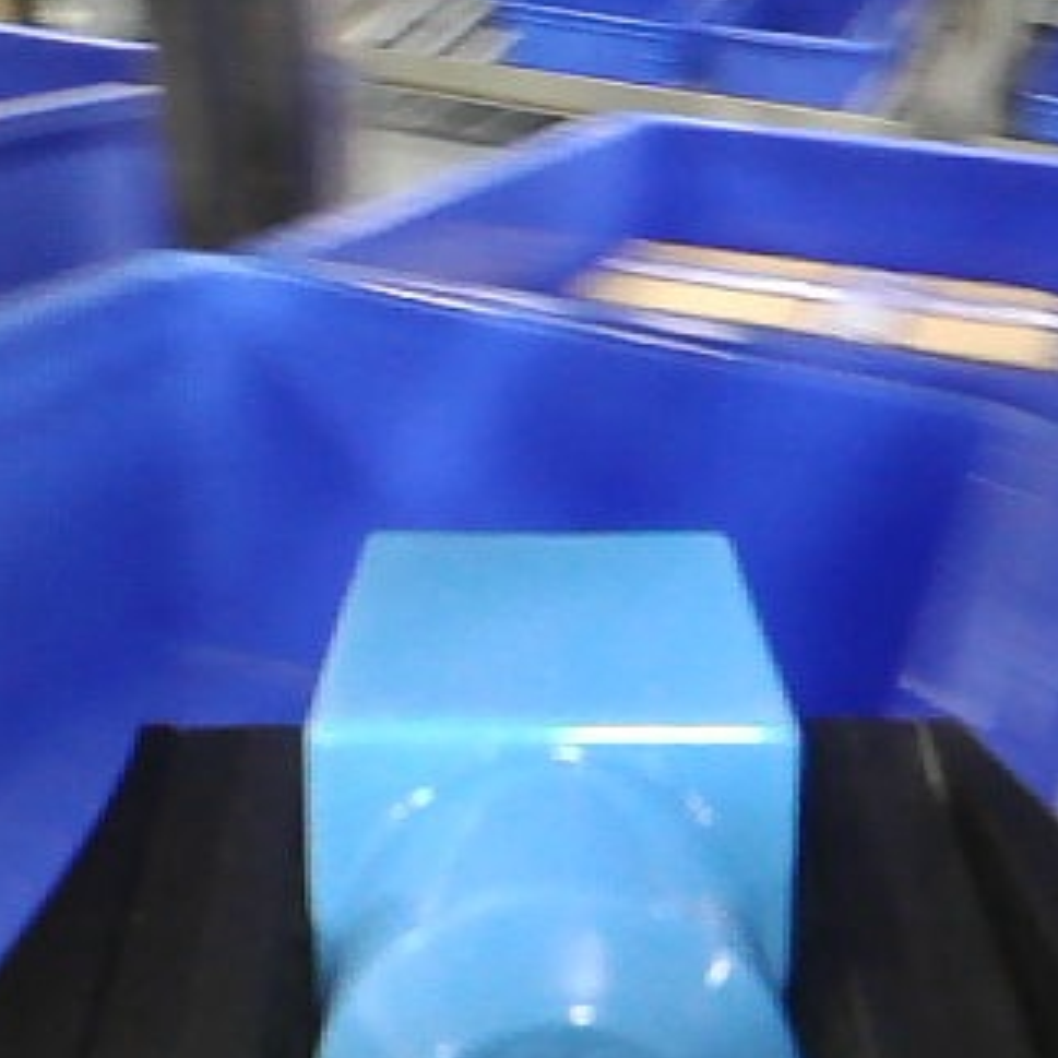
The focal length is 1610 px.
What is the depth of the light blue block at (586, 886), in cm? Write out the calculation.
Actual span ~ 3.0 cm
Edge pixels: (309, 886), (794, 886)
Span in pixels = 794 - 309 = 485 px
Depth = focal length * actual span / span in pixels = 1610 * 3.0 / 485 = 10.0 cm
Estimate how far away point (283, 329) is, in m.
0.569
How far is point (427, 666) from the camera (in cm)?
10.5
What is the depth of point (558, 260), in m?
0.858
